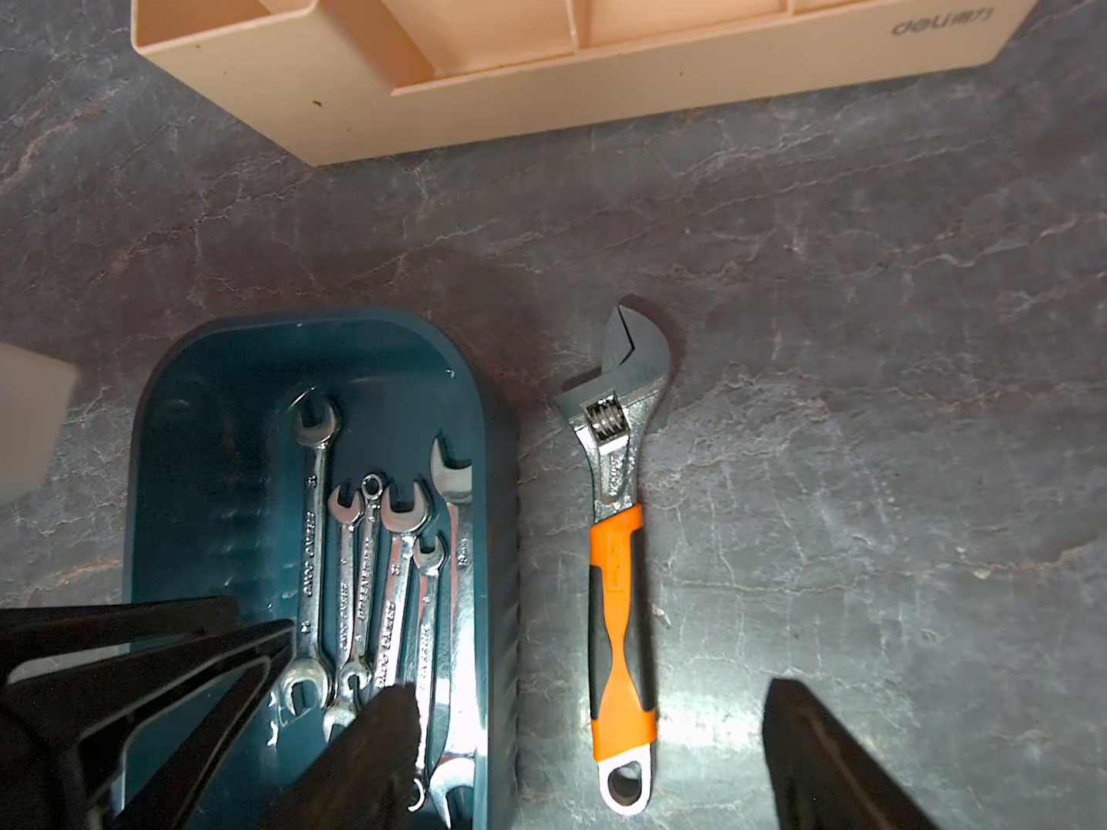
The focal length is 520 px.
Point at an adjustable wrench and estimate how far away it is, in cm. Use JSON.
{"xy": [606, 410], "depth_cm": 23.4}
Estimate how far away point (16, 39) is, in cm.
36.0
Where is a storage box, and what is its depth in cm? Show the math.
Location: (358, 58)
Edges: (158, 64), (976, 64)
Span in pixels = 976 - 158 = 818 px
Actual span ≈ 33.1 cm
Depth = focal length · actual span / span in pixels = 520 · 33.1 / 818 = 21.0 cm
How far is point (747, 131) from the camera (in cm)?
23.8
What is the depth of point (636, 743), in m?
0.221
